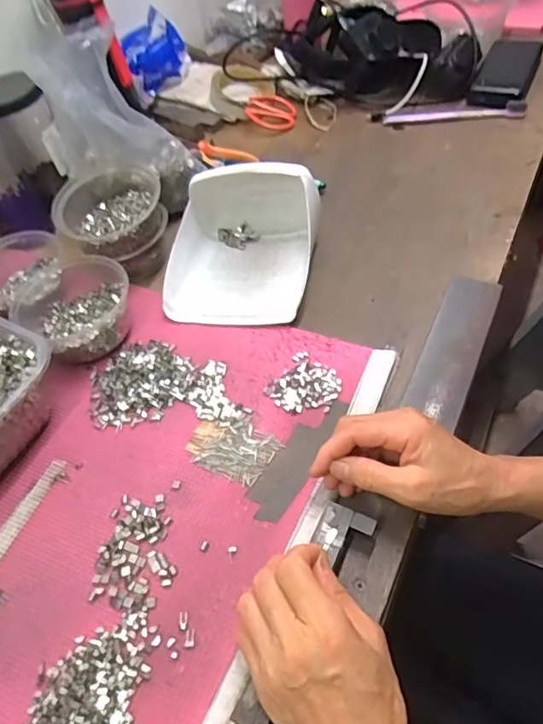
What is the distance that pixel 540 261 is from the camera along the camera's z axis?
4.922 feet

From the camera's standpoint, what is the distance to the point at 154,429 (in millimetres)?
475

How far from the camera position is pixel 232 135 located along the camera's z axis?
78.5 cm

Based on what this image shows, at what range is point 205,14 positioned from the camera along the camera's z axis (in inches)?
35.86

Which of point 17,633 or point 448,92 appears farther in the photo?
point 448,92

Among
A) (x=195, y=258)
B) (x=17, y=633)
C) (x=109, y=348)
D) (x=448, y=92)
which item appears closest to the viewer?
(x=17, y=633)

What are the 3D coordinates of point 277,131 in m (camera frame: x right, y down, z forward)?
(0.009, -0.342, 0.786)

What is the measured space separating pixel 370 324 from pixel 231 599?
281mm

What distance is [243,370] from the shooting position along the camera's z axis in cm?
50.1

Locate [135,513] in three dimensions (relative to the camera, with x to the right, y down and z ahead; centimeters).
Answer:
(-10.9, 12.1, 42.4)

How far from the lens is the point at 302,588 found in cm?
30.9

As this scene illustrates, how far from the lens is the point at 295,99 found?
0.81m

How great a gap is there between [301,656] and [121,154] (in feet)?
1.80

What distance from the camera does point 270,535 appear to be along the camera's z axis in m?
0.40

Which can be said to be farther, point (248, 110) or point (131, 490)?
point (248, 110)

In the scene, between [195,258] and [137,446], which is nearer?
[137,446]

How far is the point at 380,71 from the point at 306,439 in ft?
2.02

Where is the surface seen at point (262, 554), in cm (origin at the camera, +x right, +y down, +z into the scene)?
(-0.7, 14.2, 39.1)

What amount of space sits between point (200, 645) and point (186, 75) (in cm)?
84.7

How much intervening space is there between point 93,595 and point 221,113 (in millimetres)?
694

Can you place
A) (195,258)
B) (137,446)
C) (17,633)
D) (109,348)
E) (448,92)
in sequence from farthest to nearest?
(448,92) → (195,258) → (109,348) → (137,446) → (17,633)

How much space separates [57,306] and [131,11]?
651 millimetres

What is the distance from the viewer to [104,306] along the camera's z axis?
557mm
